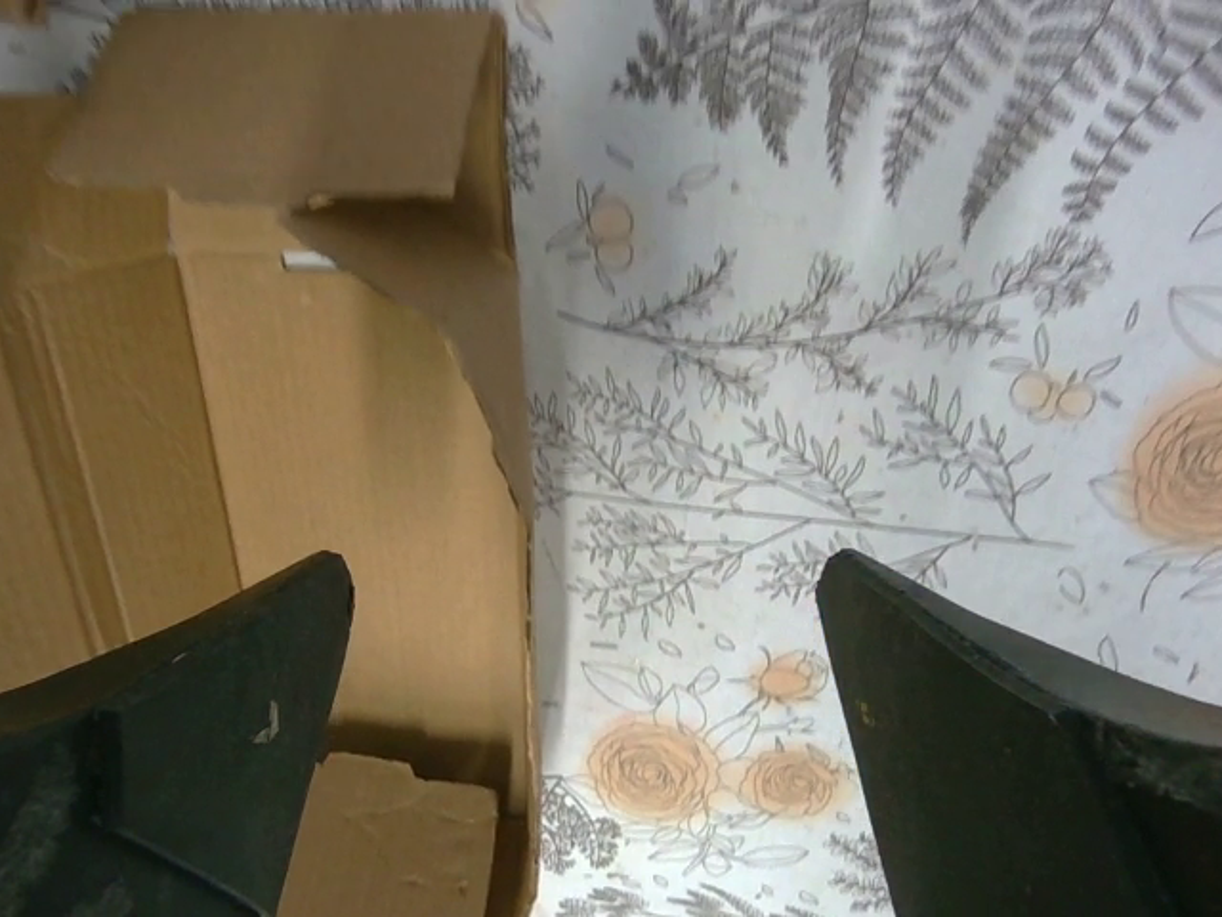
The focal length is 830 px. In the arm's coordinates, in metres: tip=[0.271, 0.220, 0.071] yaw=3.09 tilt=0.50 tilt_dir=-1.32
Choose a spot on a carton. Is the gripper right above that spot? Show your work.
Carton: at (224, 402)
Spot straight below the gripper: (630, 438)
Offset right in the picture ≈ -0.109 m
Offset up in the picture ≈ 0.006 m
Picture right, in the arm's axes = (cos(yaw), sin(yaw)) = (cos(3.09), sin(3.09)) = (-0.999, 0.052)
Picture up, in the arm's axes = (-sin(yaw), cos(yaw)) = (-0.052, -0.999)
Move = offset right × picture right + offset up × picture up = -0.109 × (-0.999, 0.052) + 0.006 × (-0.052, -0.999) = (0.109, -0.012) m
Goal = tip + move = (0.271, 0.220) + (0.109, -0.012) = (0.380, 0.208) m
Distance to move = √(0.109² + (-0.012)²) = 0.110 m
Lined up (within 0.02 m)? 0.110 ≥ 0.02, so no
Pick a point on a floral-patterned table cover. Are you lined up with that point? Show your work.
Floral-patterned table cover: at (953, 247)
Spot straight below the gripper: (630, 438)
Offset right in the picture ≈ 0.072 m
Offset up in the picture ≈ 0.049 m
Picture right, in the arm's axes = (cos(yaw), sin(yaw)) = (cos(3.09), sin(3.09)) = (-0.999, 0.052)
Picture up, in the arm's axes = (-sin(yaw), cos(yaw)) = (-0.052, -0.999)
Move = offset right × picture right + offset up × picture up = 0.072 × (-0.999, 0.052) + 0.049 × (-0.052, -0.999) = (-0.074, -0.045) m
Goal = tip + move = (0.271, 0.220) + (-0.074, -0.045) = (0.197, 0.175) m
Distance to move = √((-0.074)² + (-0.045)²) = 0.087 m
Lined up (within 0.02 m)? 0.087 ≥ 0.02, so no
